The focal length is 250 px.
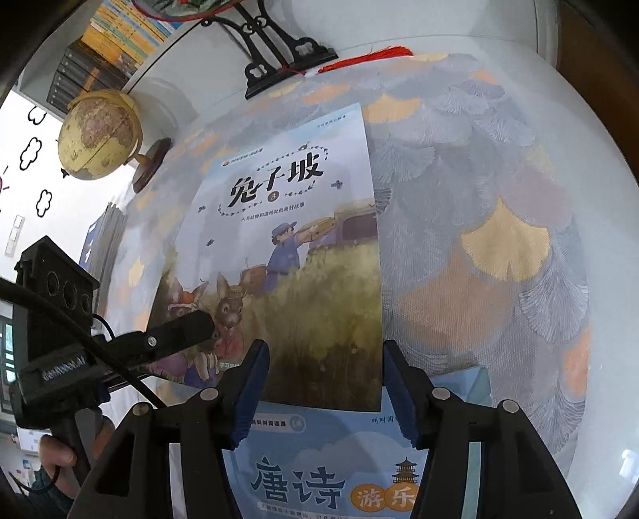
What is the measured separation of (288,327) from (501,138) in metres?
0.20

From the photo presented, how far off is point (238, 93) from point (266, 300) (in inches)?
15.66

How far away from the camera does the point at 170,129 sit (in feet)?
1.28

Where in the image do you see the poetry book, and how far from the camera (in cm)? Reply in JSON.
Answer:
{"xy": [320, 471], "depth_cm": 11.2}

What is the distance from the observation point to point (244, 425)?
0.07m

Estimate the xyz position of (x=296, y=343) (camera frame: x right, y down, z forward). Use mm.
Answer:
(-14, 34, 128)

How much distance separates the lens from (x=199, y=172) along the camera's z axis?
0.26 meters

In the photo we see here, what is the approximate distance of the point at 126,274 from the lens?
0.28m

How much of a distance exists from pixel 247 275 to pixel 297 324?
52mm

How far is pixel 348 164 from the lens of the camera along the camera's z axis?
0.531 ft

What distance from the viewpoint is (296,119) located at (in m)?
0.21

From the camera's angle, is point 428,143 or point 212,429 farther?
point 428,143

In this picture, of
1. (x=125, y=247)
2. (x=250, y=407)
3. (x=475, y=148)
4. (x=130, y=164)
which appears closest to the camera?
(x=250, y=407)

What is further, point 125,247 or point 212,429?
point 125,247

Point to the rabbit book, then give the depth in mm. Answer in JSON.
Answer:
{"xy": [288, 256], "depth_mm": 152}

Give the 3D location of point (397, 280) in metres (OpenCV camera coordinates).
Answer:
(0.041, 0.001, 0.131)

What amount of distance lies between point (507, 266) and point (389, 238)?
0.236ft

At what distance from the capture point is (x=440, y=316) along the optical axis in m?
0.12

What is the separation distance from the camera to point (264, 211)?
6.90 inches
